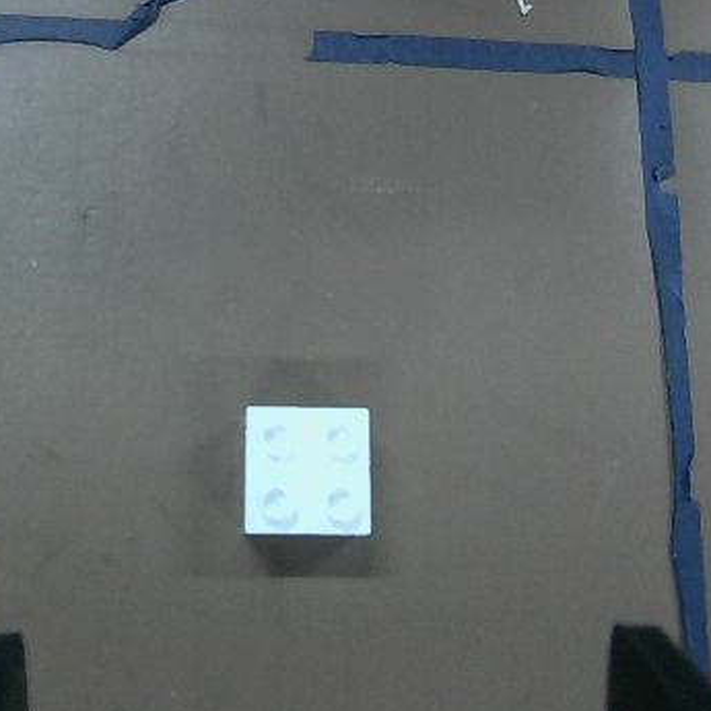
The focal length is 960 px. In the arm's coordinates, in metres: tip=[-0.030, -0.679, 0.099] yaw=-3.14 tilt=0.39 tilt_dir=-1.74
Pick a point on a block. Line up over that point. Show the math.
Block: pixel (308, 454)
Going straight down, the gripper lands at: (264, 625)
Offset right in the picture ≈ 0.010 m
Offset up in the picture ≈ 0.042 m
Picture right, in the arm's axes = (cos(yaw), sin(yaw)) = (cos(-3.14), sin(-3.14)) = (-1.000, -0.002)
Picture up, in the arm's axes = (-sin(yaw), cos(yaw)) = (0.002, -1.000)
Move = offset right · picture right + offset up · picture up = 0.010 · (-1.000, -0.002) + 0.042 · (0.002, -1.000) = (-0.010, -0.042) m
Goal = tip + move = (-0.030, -0.679) + (-0.010, -0.042) = (-0.040, -0.721) m
Length of the move = √((-0.010)² + (-0.042)²) = 0.043 m
Lined up to begin with (within 0.02 m)? 0.043 ≥ 0.02, so no
